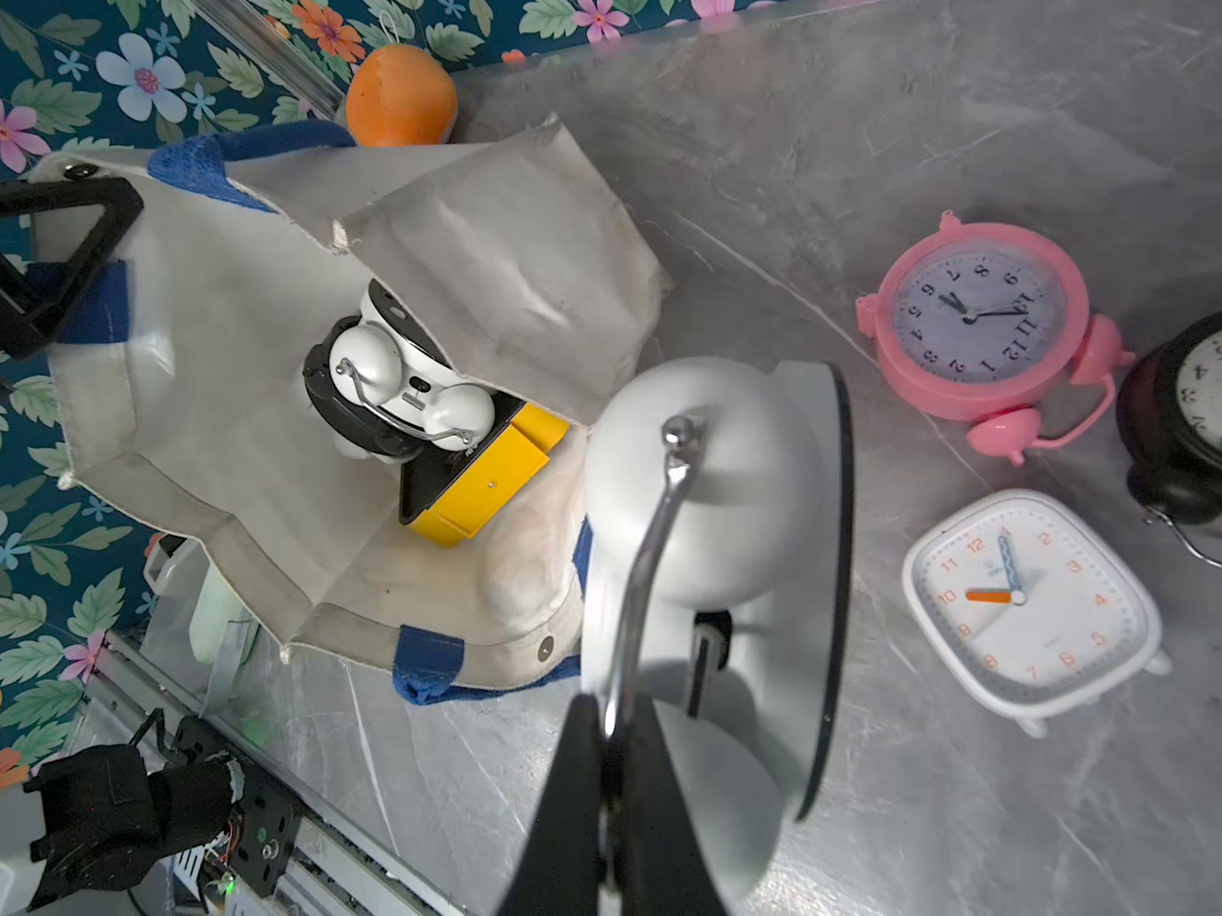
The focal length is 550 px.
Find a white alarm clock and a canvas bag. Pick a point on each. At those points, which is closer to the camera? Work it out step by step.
White alarm clock: pixel (1033, 609), depth ≈ 29.3 cm
Canvas bag: pixel (495, 234), depth ≈ 25.6 cm
Comparison: 25.6 < 29.3
Answer: canvas bag
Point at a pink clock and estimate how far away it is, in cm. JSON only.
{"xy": [978, 320], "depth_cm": 33.2}
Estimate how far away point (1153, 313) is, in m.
0.32
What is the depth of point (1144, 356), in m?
0.30
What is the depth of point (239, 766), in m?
0.53
